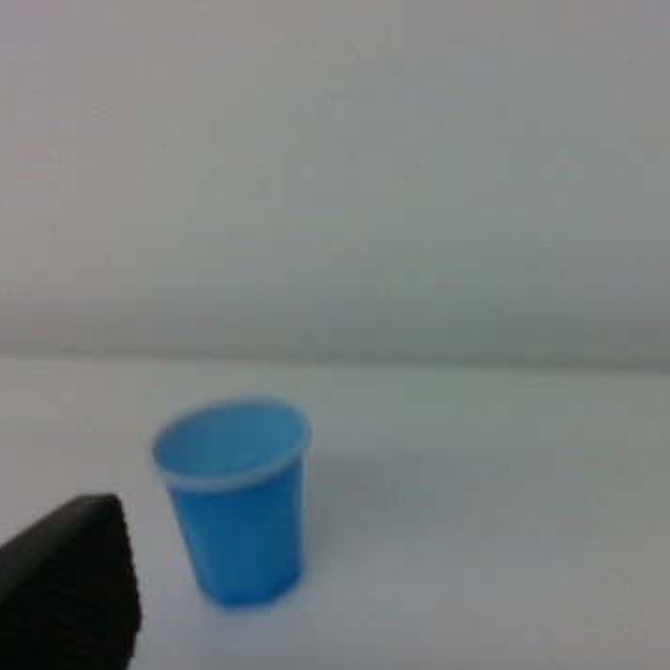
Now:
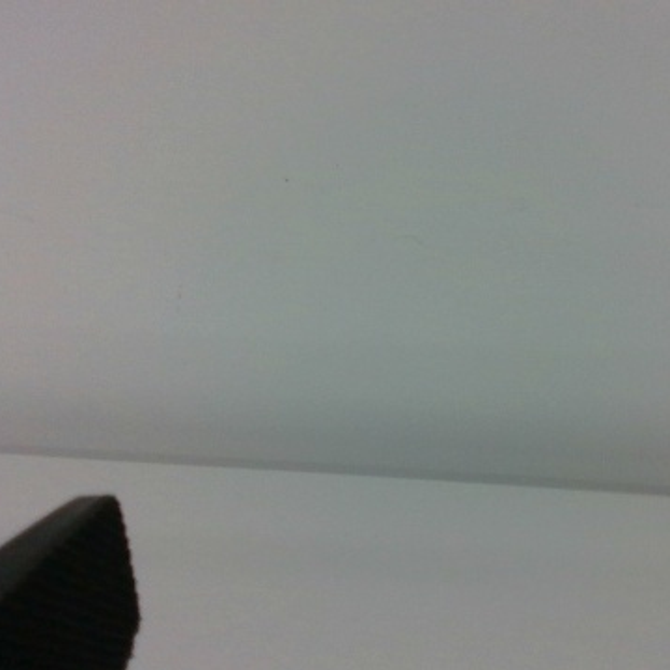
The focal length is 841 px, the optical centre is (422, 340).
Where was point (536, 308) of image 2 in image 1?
[622, 212]
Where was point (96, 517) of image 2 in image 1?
on the gripper
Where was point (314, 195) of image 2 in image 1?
[387, 107]
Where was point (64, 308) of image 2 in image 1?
[149, 239]
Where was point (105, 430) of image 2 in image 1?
[197, 357]
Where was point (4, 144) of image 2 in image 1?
[79, 77]
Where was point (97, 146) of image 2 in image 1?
[169, 72]
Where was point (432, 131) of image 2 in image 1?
[505, 29]
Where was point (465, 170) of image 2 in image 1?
[542, 69]
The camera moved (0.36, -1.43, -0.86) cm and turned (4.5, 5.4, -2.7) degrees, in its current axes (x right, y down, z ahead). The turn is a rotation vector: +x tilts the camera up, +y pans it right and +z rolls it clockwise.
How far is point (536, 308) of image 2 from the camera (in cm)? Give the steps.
In image 1: (622, 212)
Lens distortion: small
With the camera's turn undone = (622, 212) rotated by (-4.5, -5.4, 2.7) degrees = (543, 288)
Shift in y = 288 - 308 = -20 px
Pixels from centre = 288 - 340 = -52 px
Depth = (focal length * move down - pixels from centre * move ahead) / shift = (841 * (-1.43) - (-52) * (-0.86)) / (-20) = (-1202.63 - 44.72) / (-20) = -1247.35 / (-20) = 62.4 cm
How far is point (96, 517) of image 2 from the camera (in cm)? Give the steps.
In image 1: it moves with the camera, so can't triangulate
Estimated depth: about 11.0 cm
